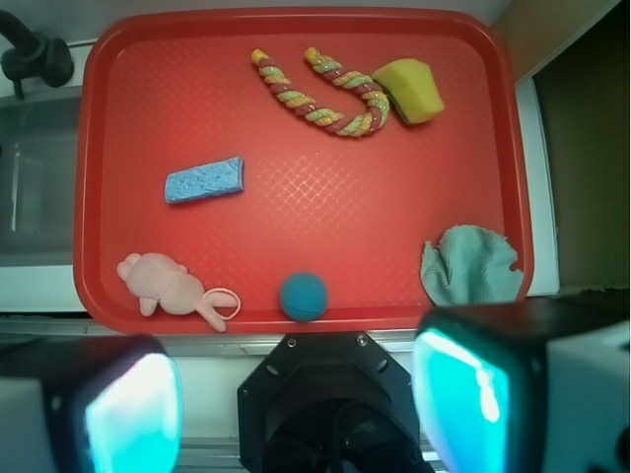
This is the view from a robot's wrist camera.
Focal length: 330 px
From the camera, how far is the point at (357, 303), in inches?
approx. 11.8 inches
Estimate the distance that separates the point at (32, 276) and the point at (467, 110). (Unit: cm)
approx. 46.5 centimetres
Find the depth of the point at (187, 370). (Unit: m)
approx. 0.294 metres
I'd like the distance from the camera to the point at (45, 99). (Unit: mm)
approx. 316 millimetres
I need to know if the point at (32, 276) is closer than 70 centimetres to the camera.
yep
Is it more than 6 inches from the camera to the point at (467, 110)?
yep
